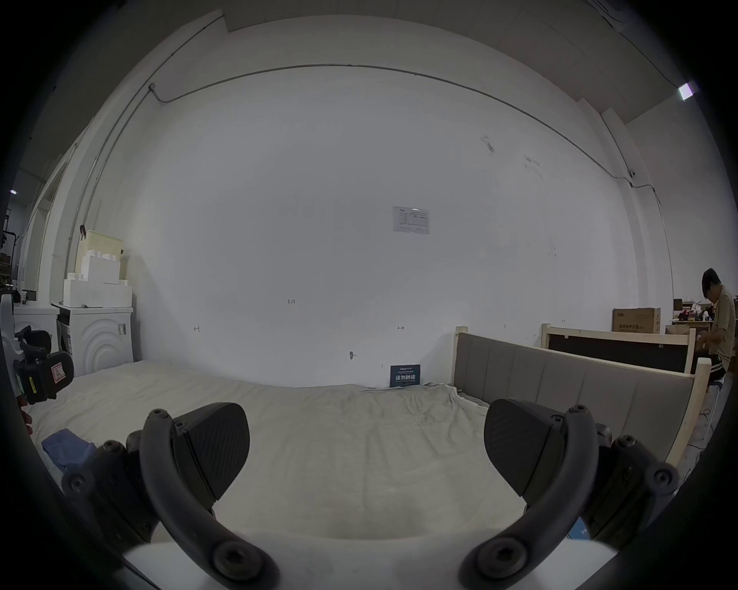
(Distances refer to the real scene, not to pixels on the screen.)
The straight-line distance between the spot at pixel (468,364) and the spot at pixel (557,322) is 111.2 cm.
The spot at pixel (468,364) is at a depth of 97.0 cm.
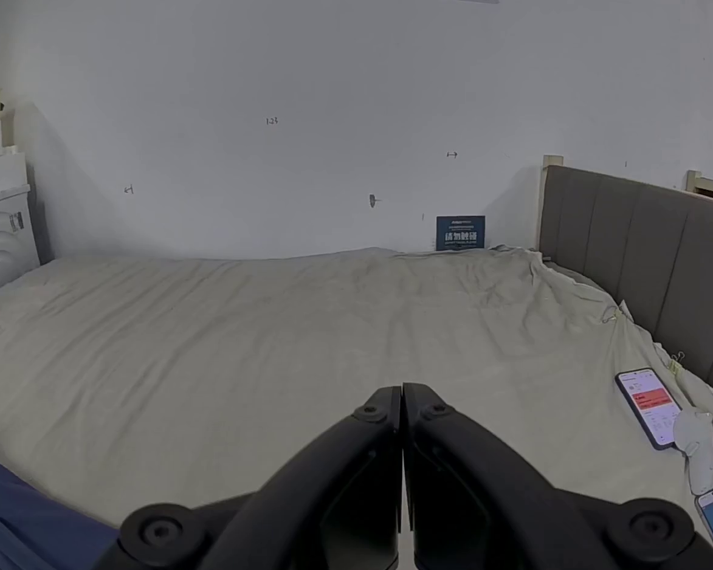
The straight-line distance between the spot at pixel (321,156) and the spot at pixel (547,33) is 92.3 cm.
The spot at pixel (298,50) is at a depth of 95.3 cm.
